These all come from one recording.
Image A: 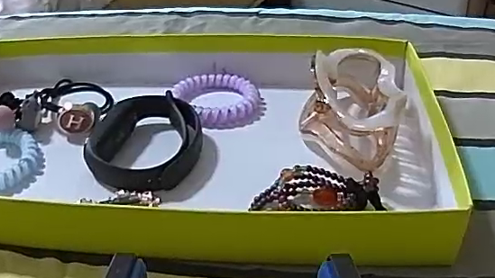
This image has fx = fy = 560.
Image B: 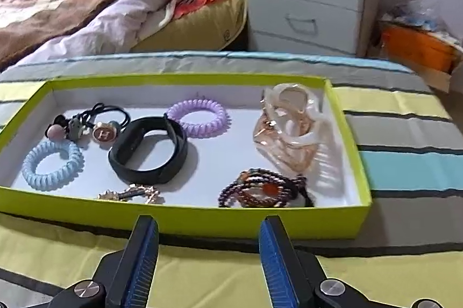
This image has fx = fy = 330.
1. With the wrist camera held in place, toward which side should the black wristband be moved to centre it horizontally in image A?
Right.
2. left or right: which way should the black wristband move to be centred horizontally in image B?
Right.
